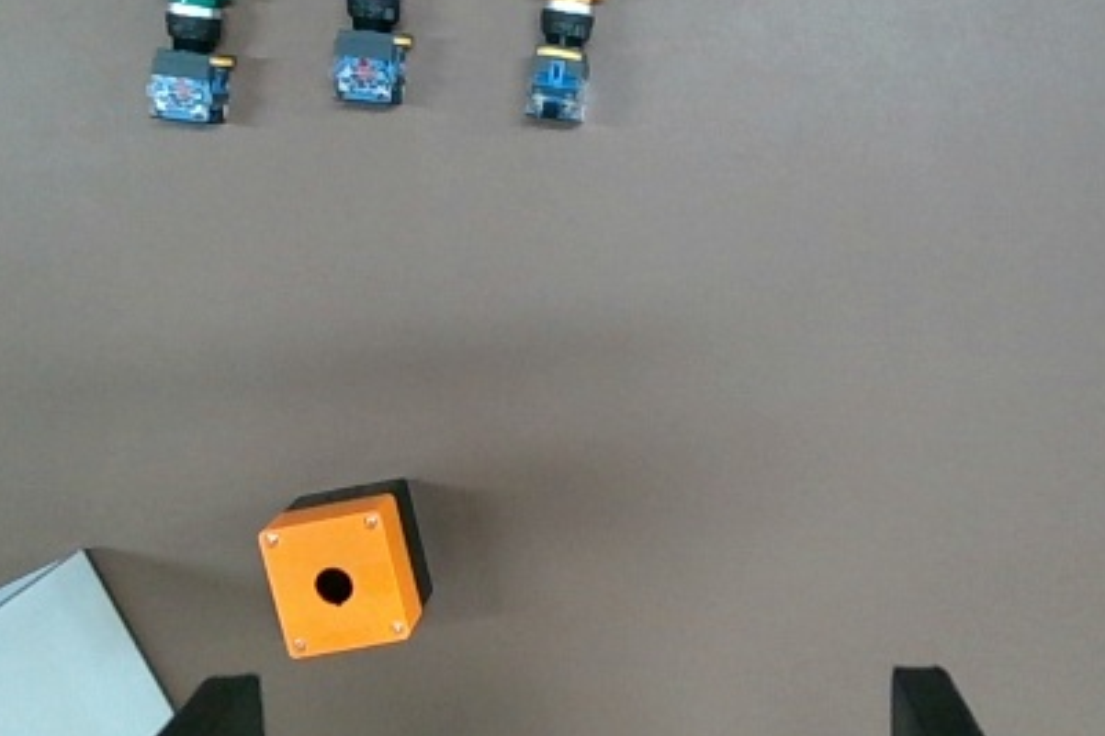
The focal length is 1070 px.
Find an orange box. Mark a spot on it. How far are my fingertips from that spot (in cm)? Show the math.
Where the fingertips would meet: pixel (578, 690), depth ≈ 16.4 cm
Orange box: pixel (345, 560), depth ≈ 60.4 cm
Ahead = object depth − fingertip depth = 60.4 − 16.4 = 44.0 cm
Right of the fingertips ≈ -16.1 cm
Down from the fingertips ≈ 8.7 cm
Straight-line distance = √(ahead² + right² + down²) = √(44.0² + (-16.1)² + 8.7²) = 47.7 cm
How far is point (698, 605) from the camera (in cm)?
66.8
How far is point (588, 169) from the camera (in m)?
0.631
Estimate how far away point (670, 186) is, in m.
0.631
